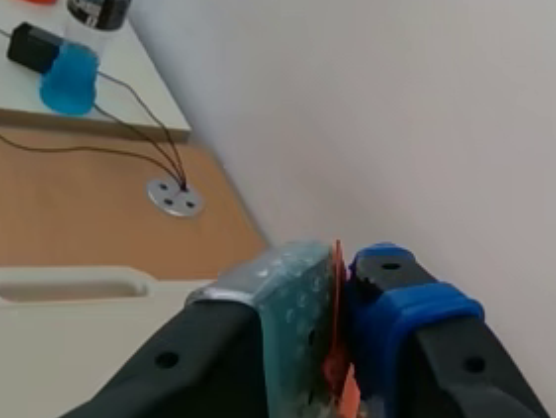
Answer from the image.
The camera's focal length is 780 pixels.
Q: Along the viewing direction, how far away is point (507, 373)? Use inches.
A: 3.4 in
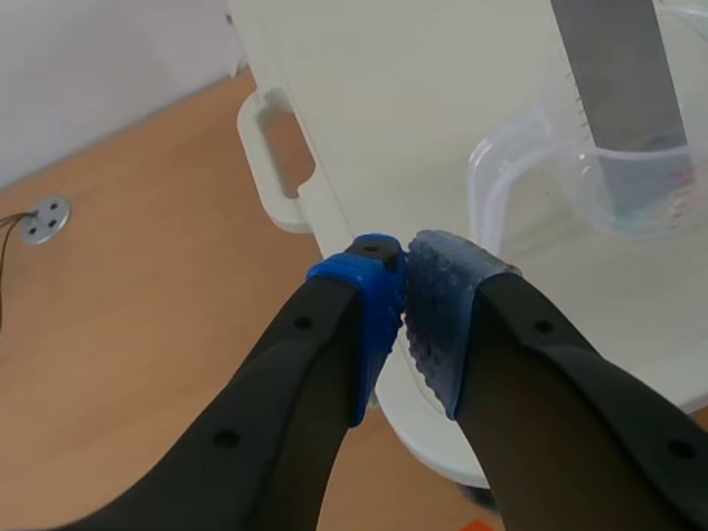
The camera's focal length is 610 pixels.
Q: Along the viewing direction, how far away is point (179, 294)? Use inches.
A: 26.0 in
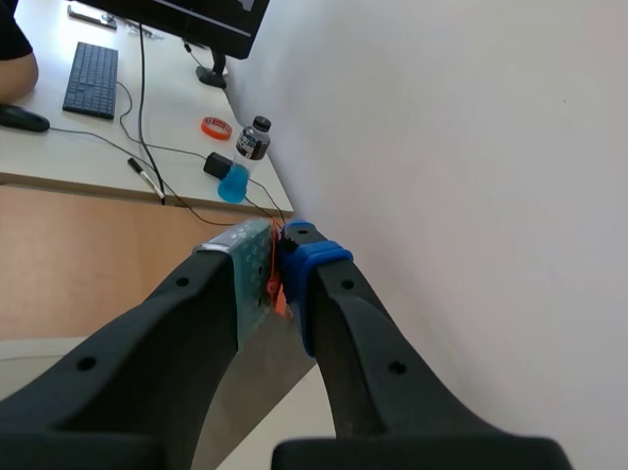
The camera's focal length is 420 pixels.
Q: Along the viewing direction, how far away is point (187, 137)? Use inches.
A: 44.6 in
